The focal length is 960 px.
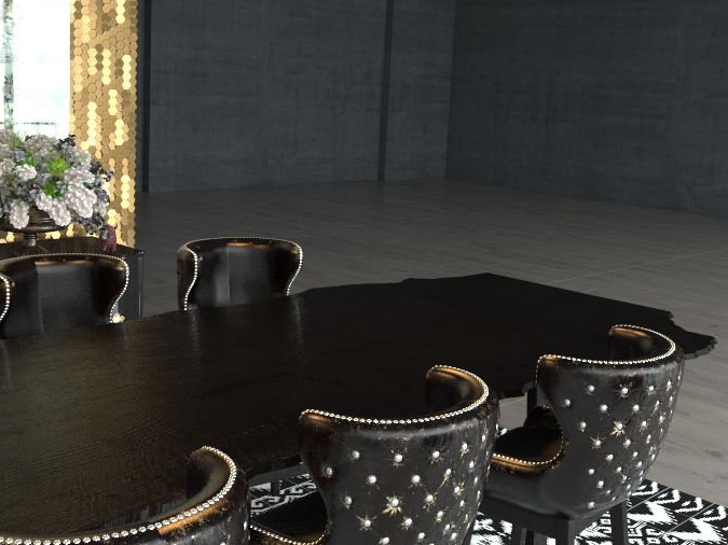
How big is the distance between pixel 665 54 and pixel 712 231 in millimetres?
3380

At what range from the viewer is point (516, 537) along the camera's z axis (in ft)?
9.77

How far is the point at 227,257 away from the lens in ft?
12.3

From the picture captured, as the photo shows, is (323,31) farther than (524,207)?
Yes

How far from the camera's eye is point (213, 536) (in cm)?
144

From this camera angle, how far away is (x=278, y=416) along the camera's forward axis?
2.35m

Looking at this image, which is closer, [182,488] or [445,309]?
[182,488]

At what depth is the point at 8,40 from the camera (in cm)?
523

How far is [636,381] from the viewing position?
7.57 ft

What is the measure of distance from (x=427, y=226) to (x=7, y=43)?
7.16 meters

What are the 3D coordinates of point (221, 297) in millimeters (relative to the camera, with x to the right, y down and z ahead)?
(-551, 97, 3737)

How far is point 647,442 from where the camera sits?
2399 millimetres

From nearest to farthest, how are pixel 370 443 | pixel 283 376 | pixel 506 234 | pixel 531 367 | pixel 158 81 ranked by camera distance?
pixel 370 443 < pixel 283 376 < pixel 531 367 < pixel 506 234 < pixel 158 81

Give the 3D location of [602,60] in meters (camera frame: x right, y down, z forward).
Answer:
(3.90, -3.47, 15.42)

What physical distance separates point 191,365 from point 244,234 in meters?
7.93

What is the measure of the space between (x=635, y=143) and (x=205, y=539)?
14.7 meters

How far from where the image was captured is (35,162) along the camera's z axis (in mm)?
4849

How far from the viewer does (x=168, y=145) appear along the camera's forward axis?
45.2ft

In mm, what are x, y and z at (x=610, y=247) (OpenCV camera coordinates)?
(2860, -293, 10974)

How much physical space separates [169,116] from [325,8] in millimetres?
3519

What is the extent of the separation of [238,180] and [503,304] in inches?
451

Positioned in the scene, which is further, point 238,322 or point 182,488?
point 238,322

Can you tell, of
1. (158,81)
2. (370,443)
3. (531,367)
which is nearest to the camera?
(370,443)
